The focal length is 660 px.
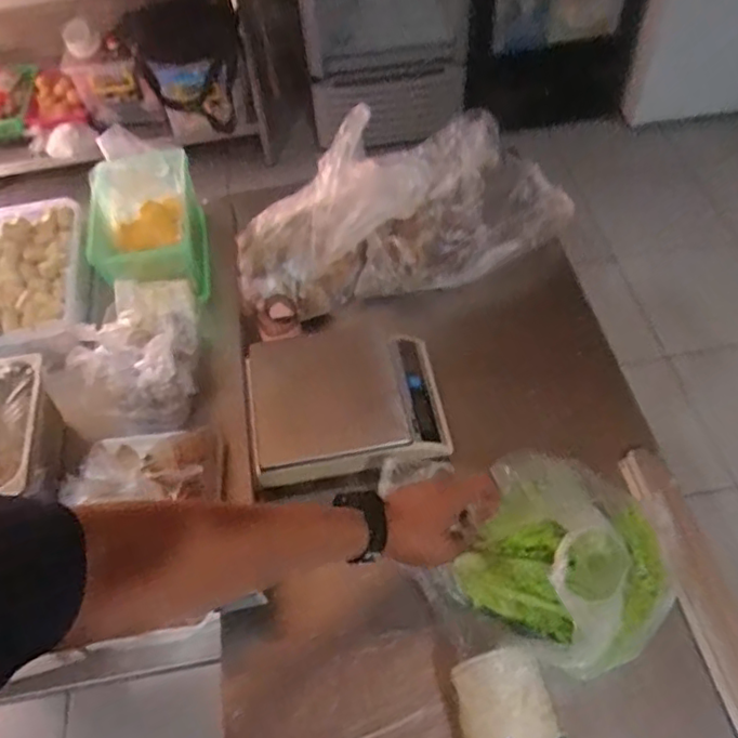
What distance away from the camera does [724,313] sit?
1.96m

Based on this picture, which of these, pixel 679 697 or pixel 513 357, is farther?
pixel 513 357

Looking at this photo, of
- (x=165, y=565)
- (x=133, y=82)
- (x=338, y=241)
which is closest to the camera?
(x=165, y=565)

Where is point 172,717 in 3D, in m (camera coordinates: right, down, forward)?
(-0.331, 0.588, 1.106)

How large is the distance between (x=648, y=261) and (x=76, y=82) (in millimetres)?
1923

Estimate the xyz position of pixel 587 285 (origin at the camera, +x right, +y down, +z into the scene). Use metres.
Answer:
(0.610, -0.235, 1.839)

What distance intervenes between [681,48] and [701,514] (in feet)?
4.97

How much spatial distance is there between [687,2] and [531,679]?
2214 millimetres

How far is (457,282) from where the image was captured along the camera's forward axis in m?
0.96

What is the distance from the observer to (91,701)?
107.4 centimetres

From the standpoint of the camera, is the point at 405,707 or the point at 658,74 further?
the point at 658,74

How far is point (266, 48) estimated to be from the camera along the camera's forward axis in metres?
2.16

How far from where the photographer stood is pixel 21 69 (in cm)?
222.1

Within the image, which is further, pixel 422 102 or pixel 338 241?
pixel 422 102

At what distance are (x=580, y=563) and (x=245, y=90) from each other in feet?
6.23

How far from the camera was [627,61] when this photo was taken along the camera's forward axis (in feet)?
7.19

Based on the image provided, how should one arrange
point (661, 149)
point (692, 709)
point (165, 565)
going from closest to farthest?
point (165, 565) < point (692, 709) < point (661, 149)

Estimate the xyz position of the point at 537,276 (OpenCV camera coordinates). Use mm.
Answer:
(238, -131, 930)

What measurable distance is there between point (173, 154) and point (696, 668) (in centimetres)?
87.4

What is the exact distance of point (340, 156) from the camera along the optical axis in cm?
87.6

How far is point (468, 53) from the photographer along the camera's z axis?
2.22 m

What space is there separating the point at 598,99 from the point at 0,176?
1.99 meters

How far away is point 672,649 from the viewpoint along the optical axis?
678 mm
